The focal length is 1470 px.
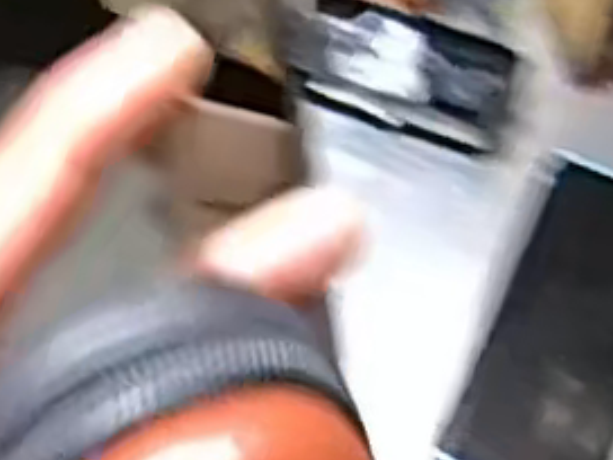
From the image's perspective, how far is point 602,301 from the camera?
2.123 ft

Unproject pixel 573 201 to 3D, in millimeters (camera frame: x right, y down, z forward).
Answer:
(120, -13, 664)

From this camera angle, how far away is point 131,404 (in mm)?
216

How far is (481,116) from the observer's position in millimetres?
678

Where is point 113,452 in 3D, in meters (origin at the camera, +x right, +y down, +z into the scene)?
(-0.028, 0.032, 0.215)

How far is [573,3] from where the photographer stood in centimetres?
67.8

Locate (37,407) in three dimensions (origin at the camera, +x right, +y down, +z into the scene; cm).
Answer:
(-3.9, 2.6, 22.0)

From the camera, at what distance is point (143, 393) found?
21.7cm

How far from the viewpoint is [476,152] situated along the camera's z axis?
0.68m

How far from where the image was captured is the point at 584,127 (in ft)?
2.26

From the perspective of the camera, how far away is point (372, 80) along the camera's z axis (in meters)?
0.68

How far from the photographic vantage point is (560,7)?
0.69 meters
